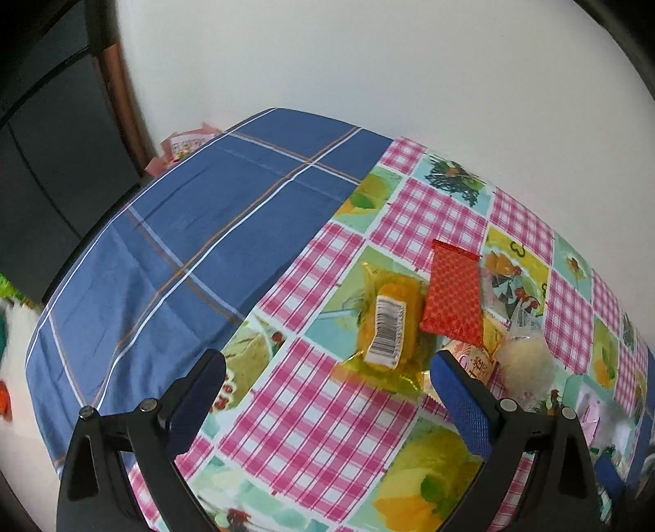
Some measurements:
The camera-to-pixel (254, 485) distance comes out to 5.7 in.
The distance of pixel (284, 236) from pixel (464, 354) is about 8.2 in.
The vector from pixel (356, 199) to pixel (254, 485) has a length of 12.3 in.
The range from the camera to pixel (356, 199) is 11.3 in.
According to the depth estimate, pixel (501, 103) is 8.5 in from the camera.
